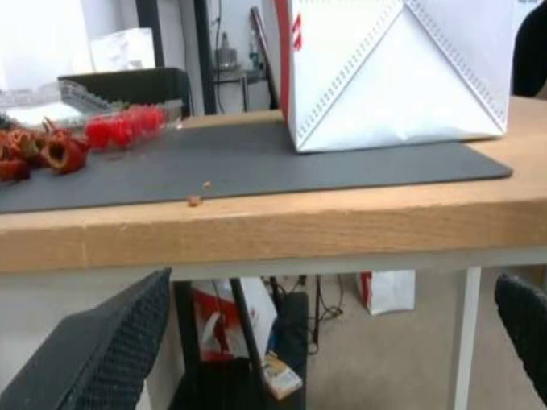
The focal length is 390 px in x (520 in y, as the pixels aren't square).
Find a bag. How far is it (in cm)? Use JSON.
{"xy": [387, 290], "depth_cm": 175.3}
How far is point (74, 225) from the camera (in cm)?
22.8
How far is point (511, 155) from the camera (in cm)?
29.0
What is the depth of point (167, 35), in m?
1.017
